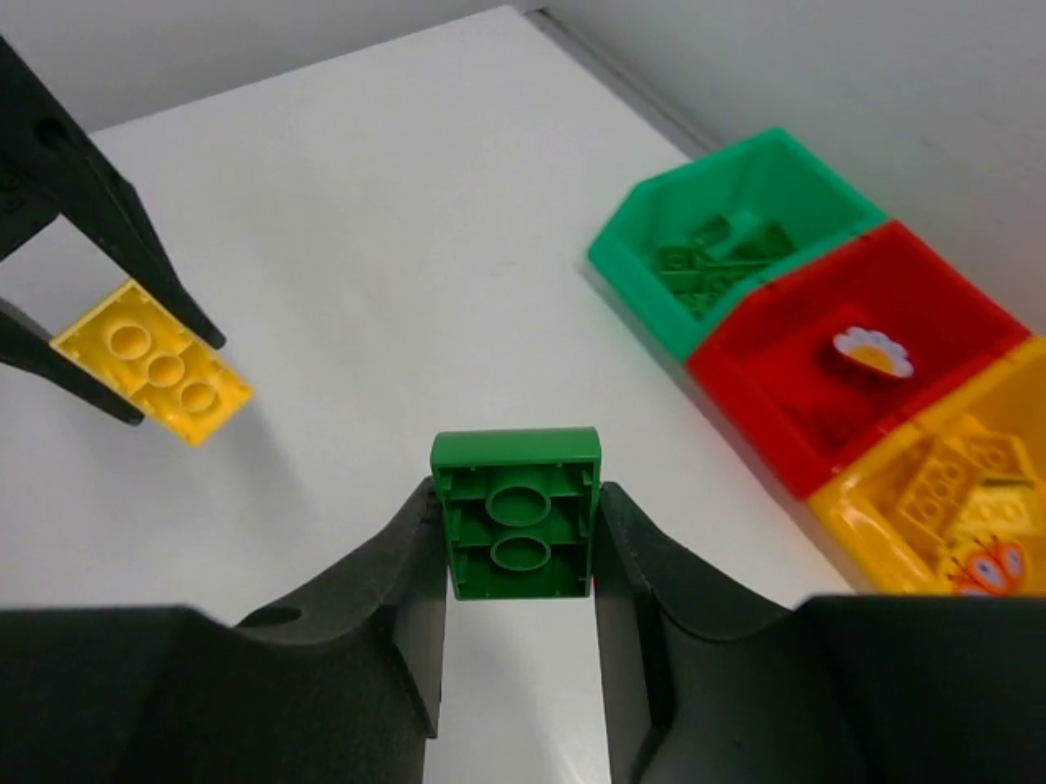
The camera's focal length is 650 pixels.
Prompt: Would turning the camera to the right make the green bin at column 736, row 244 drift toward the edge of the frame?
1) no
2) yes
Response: 1) no

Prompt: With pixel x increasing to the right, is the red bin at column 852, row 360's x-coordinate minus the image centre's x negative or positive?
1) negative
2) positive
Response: 2) positive

